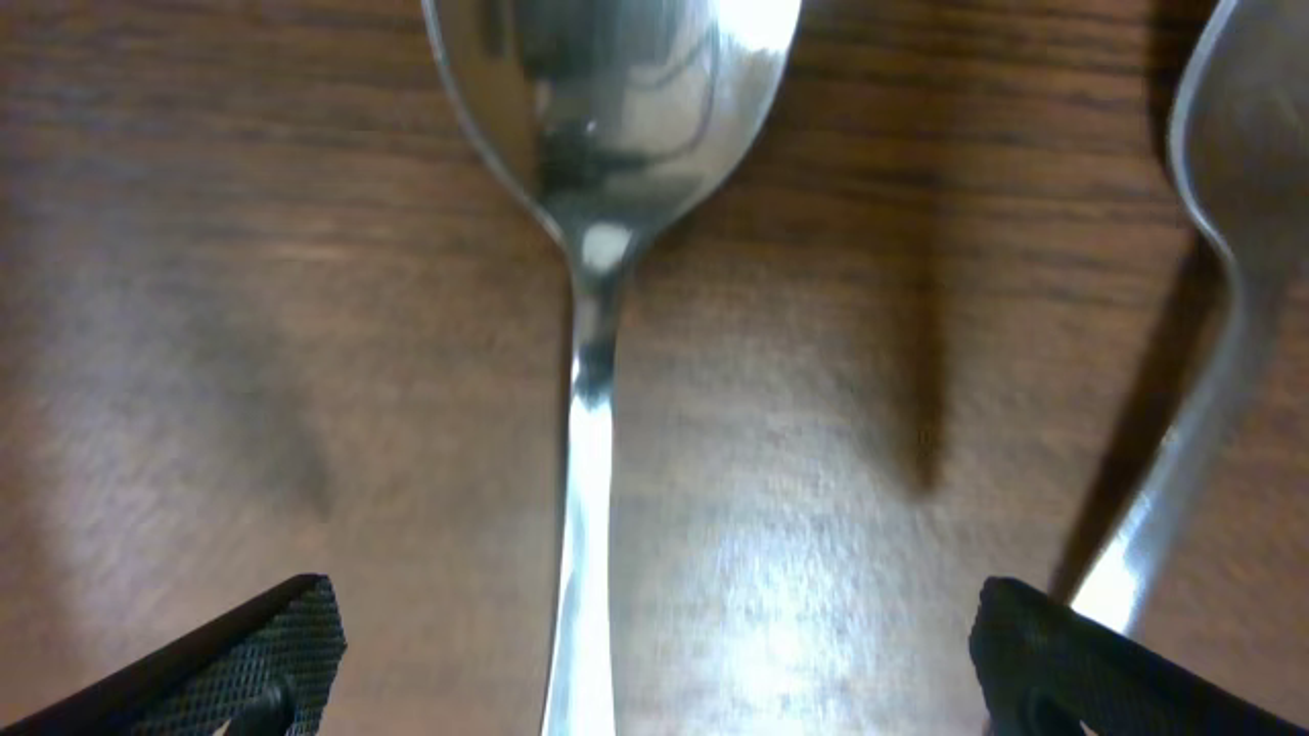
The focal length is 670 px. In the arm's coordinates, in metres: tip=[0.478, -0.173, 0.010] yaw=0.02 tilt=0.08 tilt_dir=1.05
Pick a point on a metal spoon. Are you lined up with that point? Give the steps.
Metal spoon: at (1238, 129)
Where the gripper would land: (644, 543)
Offset right in the picture ≈ 0.072 m
Offset up in the picture ≈ 0.066 m
Picture right, in the arm's axes = (cos(yaw), sin(yaw)) = (cos(0.02), sin(0.02)) = (1.000, 0.020)
Picture up, in the arm's axes = (-sin(yaw), cos(yaw)) = (-0.020, 1.000)
Move = offset right * picture right + offset up * picture up = 0.072 * (1.000, 0.020) + 0.066 * (-0.020, 1.000) = (0.071, 0.067) m
Goal = tip + move = (0.478, -0.173) + (0.071, 0.067) = (0.549, -0.106) m
Distance to move = sqrt(0.071^2 + 0.067^2) = 0.098 m
Lined up (within 0.02 m)? 0.098 >= 0.02, so no
